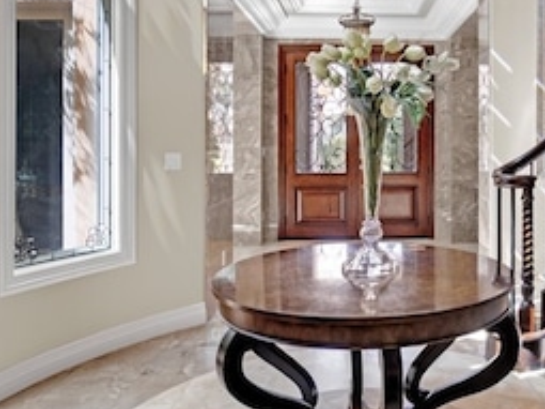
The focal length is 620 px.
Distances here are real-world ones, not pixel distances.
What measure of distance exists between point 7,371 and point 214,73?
14.7 ft

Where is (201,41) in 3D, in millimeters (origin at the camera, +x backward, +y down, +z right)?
(-4244, -1112, -450)

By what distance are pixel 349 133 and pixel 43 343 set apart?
457cm

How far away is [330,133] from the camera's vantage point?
7321 millimetres

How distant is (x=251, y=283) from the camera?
2.30 metres

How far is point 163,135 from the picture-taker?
4138 mm

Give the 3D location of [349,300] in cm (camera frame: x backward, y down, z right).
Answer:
(-203, 31, 26)

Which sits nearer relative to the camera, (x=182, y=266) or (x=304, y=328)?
(x=304, y=328)

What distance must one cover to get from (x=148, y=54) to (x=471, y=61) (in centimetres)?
421

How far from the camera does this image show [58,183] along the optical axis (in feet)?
12.4

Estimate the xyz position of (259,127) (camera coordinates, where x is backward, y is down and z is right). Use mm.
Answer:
(-7267, -916, -106)

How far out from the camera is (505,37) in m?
4.17

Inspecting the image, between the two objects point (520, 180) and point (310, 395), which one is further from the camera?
point (520, 180)

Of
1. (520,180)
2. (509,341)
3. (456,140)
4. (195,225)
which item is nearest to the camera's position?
(509,341)

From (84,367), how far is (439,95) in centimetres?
486

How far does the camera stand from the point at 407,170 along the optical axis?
7.51 metres

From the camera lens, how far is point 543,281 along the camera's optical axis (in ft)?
12.9

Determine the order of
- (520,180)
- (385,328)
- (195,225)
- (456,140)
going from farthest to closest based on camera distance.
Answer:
1. (456,140)
2. (195,225)
3. (520,180)
4. (385,328)

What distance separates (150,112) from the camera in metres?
4.06

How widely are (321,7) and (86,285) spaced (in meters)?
4.02

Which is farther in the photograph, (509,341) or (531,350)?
(531,350)

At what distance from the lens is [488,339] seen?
12.0 ft

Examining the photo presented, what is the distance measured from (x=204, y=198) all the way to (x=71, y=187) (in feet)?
2.91
